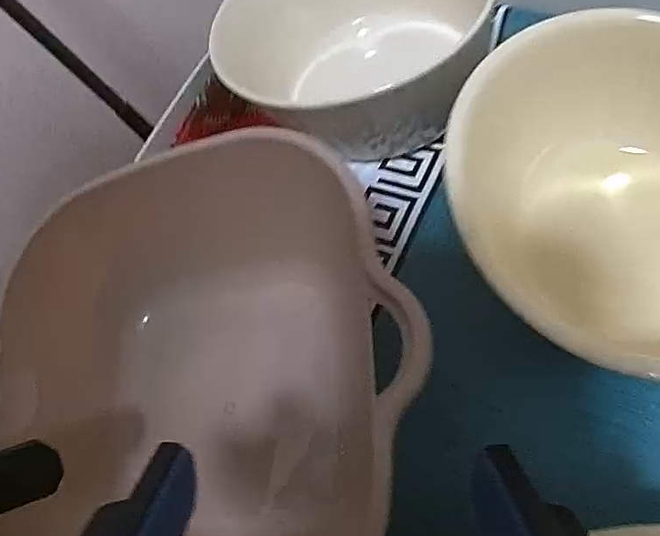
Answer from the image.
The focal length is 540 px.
1. I need the actual distance from the surface at (216, 355) to the surface at (241, 60), not the on-screen one. [cm]
Roughly 11.7 centimetres
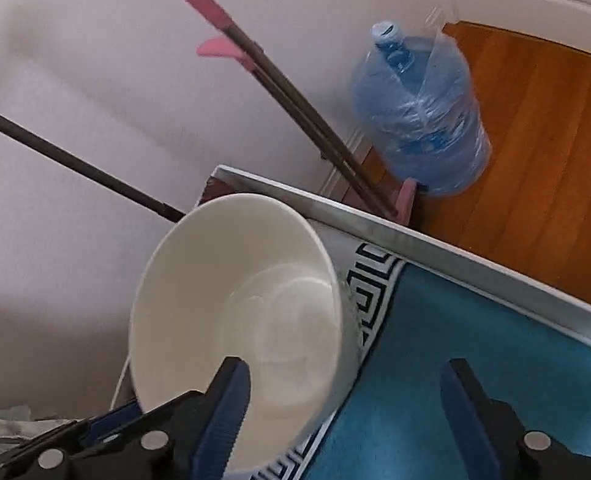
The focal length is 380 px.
2. I need the actual distance from the surface at (432, 7) to the surface at (166, 59), not the on-screen one. [cm]
Roughly 89.4 centimetres
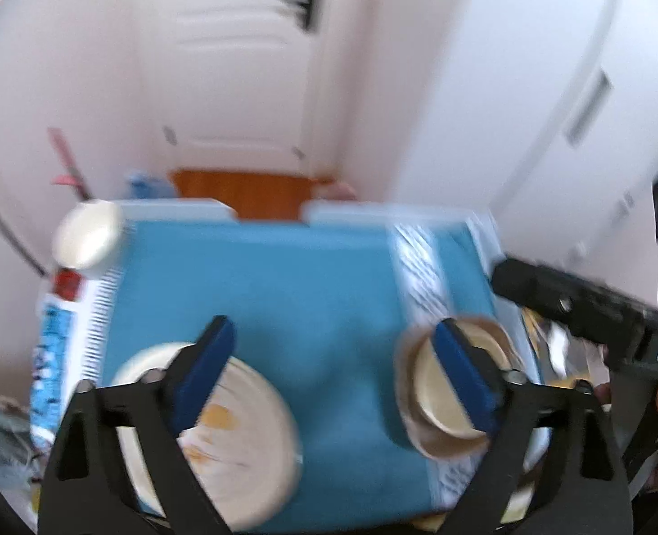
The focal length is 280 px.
3. I need the actual distance from the surface at (185, 443) to the surface at (216, 78), not the on-screen one. [cm]
Roughly 130.0 centimetres
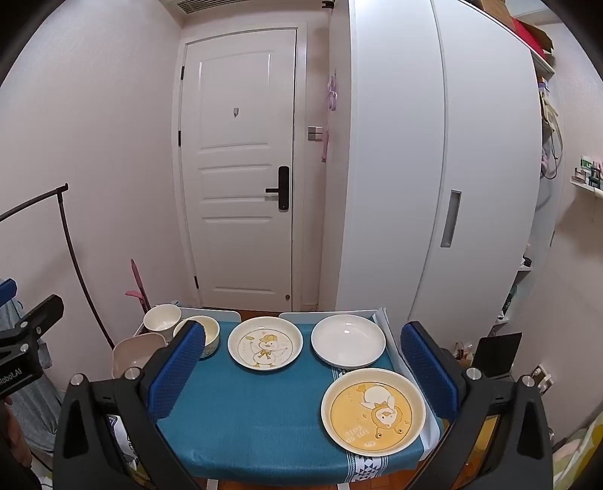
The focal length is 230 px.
4. I need the actual distance from the surface at (469, 223) to the surface at (199, 149), not the on-screen one. [cm]
Roughly 148.7 centimetres
